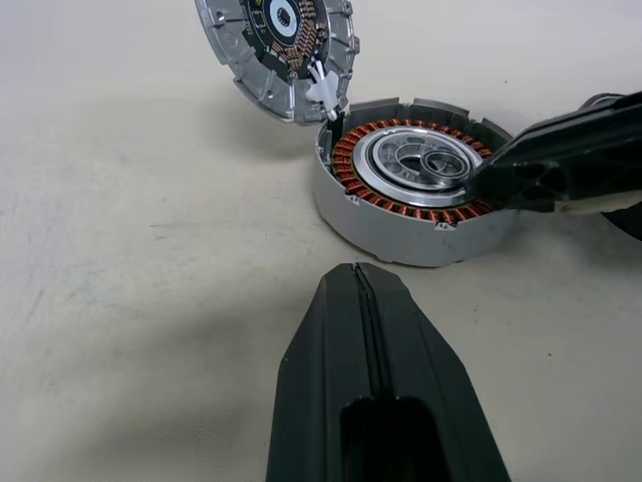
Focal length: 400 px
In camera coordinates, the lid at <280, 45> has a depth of 16.9 cm.
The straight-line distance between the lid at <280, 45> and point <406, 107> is 7.1 cm.
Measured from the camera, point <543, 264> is 16.5 cm away.
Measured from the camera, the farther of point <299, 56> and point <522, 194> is point <299, 56>.
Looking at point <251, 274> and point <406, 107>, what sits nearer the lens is point <251, 274>.
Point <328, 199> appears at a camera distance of 16.1 cm.
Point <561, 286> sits 15.7 cm from the camera.
